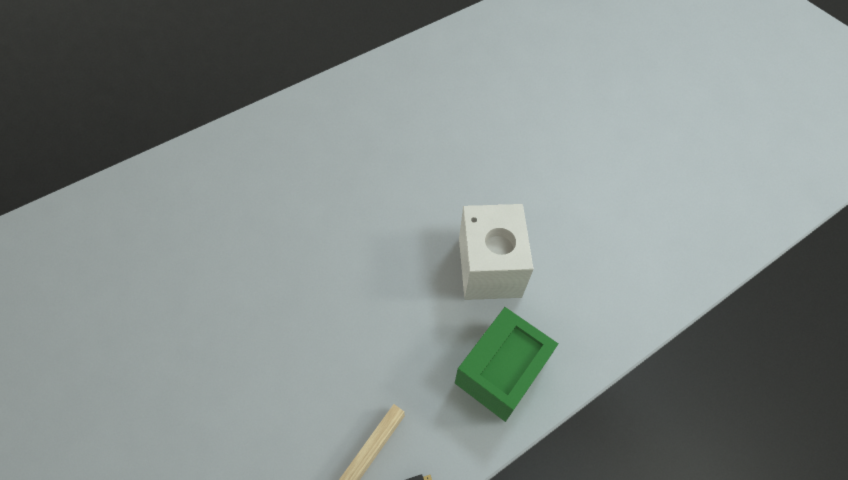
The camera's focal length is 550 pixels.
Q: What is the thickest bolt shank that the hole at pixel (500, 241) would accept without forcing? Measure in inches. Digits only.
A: 1.2
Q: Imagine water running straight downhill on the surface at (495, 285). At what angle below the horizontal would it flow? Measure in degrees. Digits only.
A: 90
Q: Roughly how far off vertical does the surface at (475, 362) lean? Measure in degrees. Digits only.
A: 90
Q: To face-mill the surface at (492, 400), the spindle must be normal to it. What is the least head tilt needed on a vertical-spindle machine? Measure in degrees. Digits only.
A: 89
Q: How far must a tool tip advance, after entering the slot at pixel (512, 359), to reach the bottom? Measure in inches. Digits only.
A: 0.2
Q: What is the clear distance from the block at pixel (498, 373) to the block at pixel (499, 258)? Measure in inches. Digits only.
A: 1.1
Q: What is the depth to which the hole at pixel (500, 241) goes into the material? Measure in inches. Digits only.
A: 0.6
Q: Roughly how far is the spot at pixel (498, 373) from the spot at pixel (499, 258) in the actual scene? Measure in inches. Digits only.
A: 4.2
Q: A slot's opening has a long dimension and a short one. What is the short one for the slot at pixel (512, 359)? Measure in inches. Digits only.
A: 1.2
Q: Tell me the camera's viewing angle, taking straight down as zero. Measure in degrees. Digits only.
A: 30
